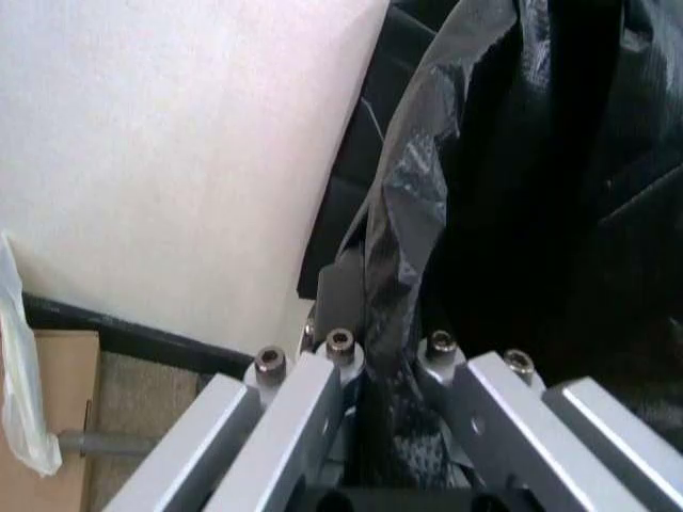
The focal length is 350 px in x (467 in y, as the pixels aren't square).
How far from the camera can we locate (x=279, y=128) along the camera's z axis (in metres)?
0.331

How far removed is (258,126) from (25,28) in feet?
0.602

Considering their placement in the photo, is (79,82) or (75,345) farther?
(75,345)

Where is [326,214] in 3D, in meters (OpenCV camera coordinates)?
(-0.014, -0.033, 0.348)

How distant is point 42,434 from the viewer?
318 millimetres

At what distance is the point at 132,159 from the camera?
332mm

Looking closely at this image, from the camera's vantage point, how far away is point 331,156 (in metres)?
0.350

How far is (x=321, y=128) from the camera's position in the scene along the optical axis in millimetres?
334

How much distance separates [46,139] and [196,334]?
0.234 metres

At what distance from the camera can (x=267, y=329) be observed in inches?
18.47

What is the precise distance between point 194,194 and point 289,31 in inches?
6.39

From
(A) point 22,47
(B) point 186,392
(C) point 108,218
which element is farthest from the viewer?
(B) point 186,392

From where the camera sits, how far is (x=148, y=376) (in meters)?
0.471

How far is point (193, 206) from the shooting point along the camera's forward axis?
1.205 ft

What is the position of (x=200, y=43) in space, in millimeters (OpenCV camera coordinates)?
(-116, -133, 283)

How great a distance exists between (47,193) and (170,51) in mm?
181

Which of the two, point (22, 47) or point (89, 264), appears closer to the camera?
point (22, 47)

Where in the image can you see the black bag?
(400,245)
